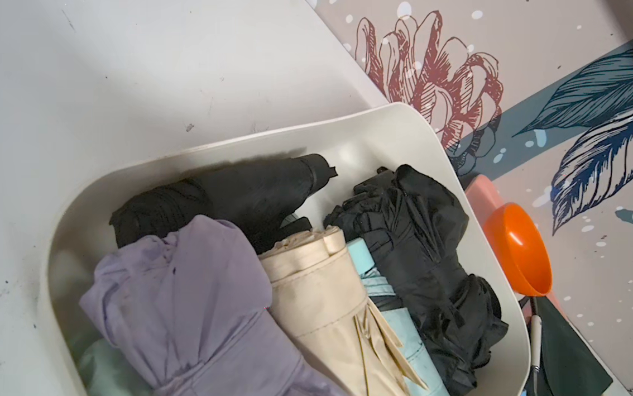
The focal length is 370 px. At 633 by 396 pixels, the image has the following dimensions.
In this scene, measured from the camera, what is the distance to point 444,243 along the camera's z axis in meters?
0.36

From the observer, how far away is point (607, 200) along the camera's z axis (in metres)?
0.62

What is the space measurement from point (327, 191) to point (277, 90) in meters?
0.11

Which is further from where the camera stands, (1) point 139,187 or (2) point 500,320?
(2) point 500,320

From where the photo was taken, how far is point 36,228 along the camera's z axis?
18.9 cm

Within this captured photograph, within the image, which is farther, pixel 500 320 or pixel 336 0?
pixel 336 0

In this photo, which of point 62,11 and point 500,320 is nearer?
point 62,11

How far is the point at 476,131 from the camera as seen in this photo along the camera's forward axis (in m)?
0.59

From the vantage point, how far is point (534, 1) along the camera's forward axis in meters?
0.48

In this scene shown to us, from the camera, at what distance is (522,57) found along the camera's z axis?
20.47 inches

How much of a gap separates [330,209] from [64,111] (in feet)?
0.76

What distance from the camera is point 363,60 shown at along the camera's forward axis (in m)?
0.56

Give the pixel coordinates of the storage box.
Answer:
(372,135)

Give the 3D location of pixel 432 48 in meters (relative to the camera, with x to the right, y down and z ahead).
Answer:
(0.147, -0.183, 0.534)

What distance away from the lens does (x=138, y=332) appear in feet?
0.44

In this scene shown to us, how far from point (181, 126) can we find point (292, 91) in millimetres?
146

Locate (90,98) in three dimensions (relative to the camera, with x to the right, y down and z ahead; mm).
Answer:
(-153, -63, 239)

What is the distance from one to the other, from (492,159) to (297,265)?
0.51 meters
